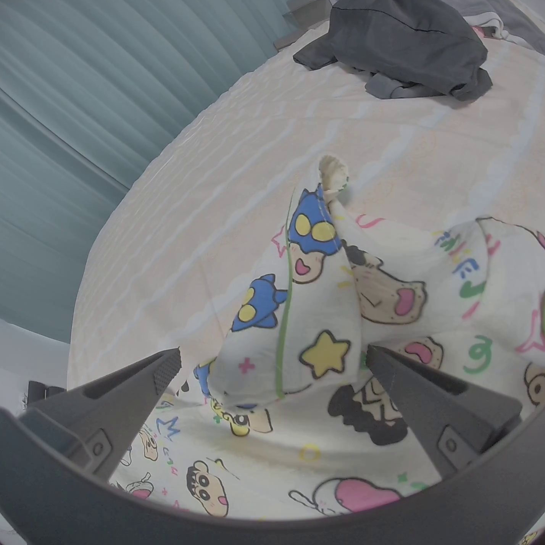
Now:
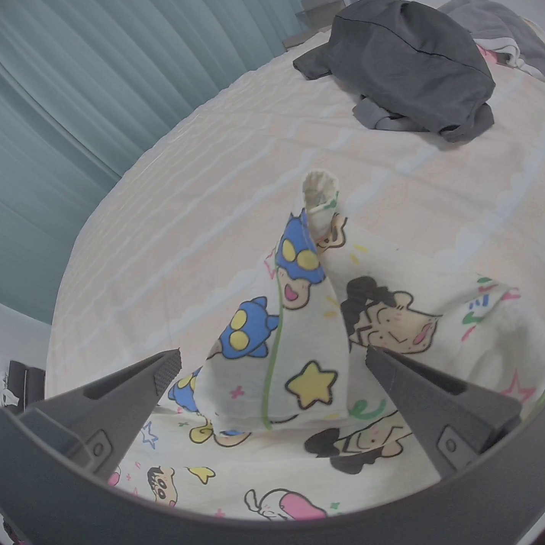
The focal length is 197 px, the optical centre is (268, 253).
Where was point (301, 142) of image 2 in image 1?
[323, 118]
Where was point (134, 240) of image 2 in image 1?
[157, 235]
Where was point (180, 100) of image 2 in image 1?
[181, 108]
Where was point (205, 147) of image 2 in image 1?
[220, 141]
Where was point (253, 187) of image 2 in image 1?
[284, 160]
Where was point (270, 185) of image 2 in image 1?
[301, 156]
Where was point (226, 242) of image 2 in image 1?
[267, 211]
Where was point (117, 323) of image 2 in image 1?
[148, 316]
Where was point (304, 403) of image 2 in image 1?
moved
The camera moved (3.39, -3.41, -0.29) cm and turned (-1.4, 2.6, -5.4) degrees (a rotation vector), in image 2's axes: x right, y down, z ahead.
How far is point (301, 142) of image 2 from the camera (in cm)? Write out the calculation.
Same point in image 1: (323, 118)
Lens distortion: too large to triangulate
Depth by eye ≈ 20.9 cm
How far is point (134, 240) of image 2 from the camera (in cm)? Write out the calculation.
Same point in image 1: (157, 235)
Lens distortion: too large to triangulate
Depth by eye ≈ 30.8 cm
